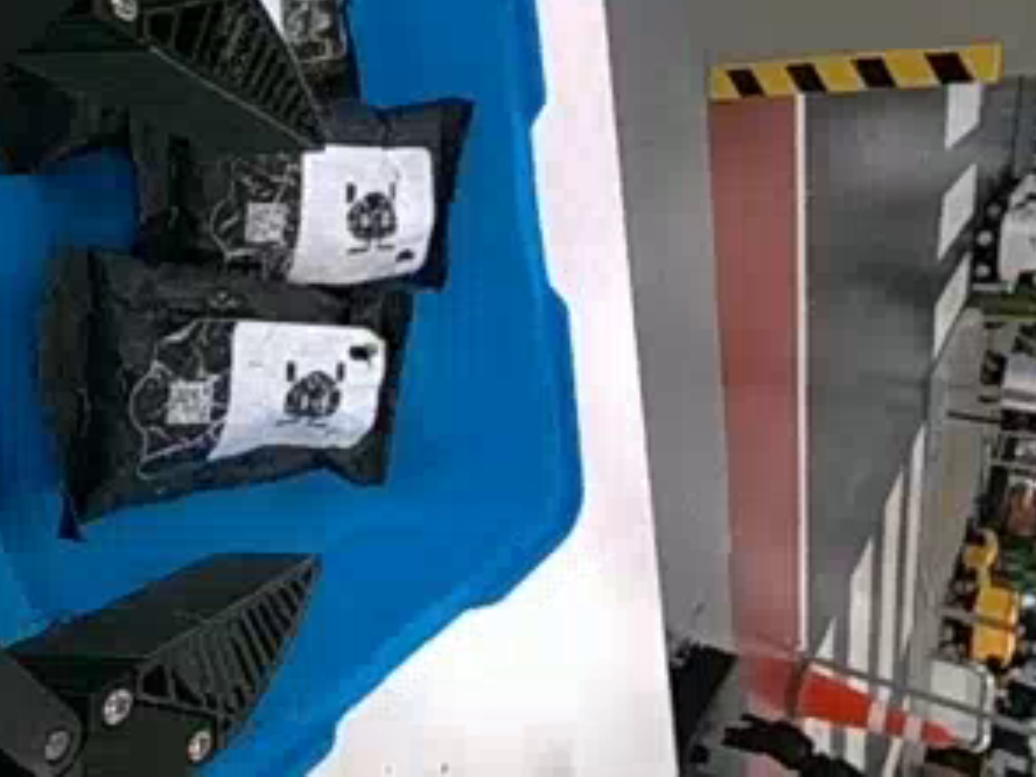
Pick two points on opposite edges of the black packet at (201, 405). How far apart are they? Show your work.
Actual span ~ 12.9 cm
Edges: (45, 385), (388, 431)
Span in pixels = sqrt((388 - 45)**2 + (431 - 385)**2) = 346 px
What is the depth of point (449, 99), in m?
0.329
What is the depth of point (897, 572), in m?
6.165
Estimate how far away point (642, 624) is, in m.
0.628
